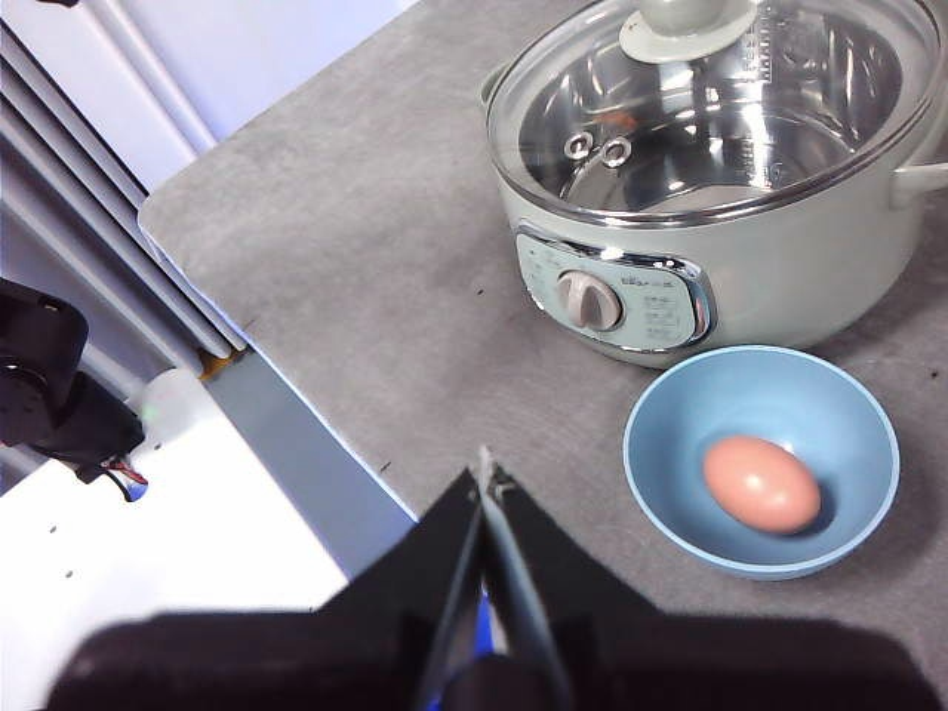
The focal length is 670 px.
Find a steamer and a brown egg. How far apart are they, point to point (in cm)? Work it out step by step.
Steamer: at (622, 237), depth ≈ 32.7 cm
Brown egg: at (759, 483), depth ≈ 32.9 cm
Offset in the image plane ≈ 13.8 cm
Depth offset = 32.9 - 32.7 = 0.2 cm
Total distance = √(offset in the image plane² + depth offset²) = √(13.8² + 0.2²) = 13.8 cm
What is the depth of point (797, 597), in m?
0.324
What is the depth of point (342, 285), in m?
0.577
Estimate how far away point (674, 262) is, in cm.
32.5
